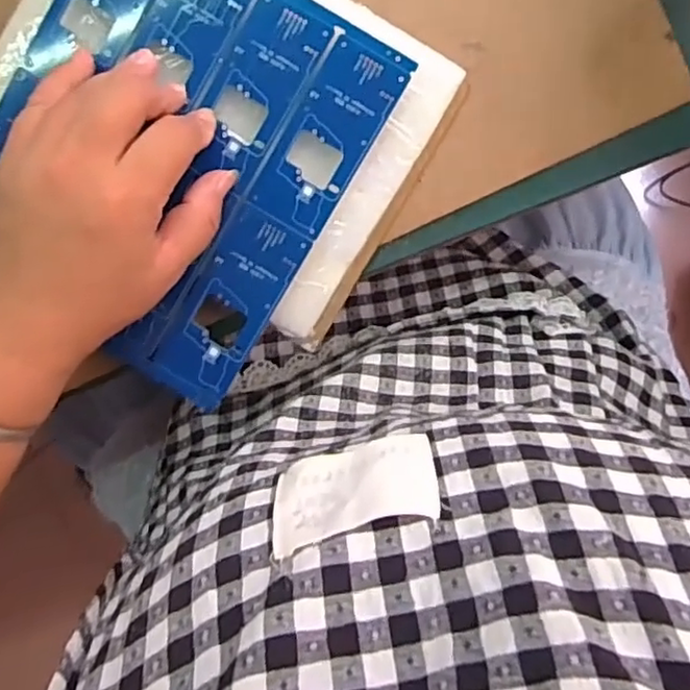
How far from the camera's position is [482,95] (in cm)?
32.5

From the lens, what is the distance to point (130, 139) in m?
0.268

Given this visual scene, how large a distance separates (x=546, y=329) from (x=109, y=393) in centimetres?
32.1

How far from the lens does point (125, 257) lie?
0.272m

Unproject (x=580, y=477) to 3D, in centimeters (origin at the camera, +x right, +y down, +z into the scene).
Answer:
(7.7, 4.3, 22.6)

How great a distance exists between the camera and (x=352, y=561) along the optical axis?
0.734 feet

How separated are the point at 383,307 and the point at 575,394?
13.6cm

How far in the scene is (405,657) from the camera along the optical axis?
0.208m

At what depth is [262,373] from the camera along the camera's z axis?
0.419 meters

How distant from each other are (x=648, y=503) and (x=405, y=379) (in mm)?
150

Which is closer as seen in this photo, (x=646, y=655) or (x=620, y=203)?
(x=646, y=655)

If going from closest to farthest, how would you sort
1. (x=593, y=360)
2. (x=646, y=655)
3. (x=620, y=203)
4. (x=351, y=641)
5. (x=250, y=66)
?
(x=646, y=655) < (x=351, y=641) < (x=250, y=66) < (x=593, y=360) < (x=620, y=203)

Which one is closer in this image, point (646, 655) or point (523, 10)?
point (646, 655)

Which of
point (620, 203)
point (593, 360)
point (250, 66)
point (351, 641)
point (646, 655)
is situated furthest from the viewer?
point (620, 203)

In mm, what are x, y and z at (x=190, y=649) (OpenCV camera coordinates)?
(-48, 94, 224)

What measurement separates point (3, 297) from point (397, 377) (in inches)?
7.31

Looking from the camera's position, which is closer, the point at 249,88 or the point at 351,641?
the point at 351,641

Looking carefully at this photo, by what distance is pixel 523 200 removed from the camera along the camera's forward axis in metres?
0.342

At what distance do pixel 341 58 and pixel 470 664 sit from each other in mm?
247

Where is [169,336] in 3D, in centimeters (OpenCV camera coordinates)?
(-8.5, -0.5, 33.1)

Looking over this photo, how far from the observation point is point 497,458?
0.238 m

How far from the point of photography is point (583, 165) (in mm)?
335

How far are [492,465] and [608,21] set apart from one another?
0.226 metres
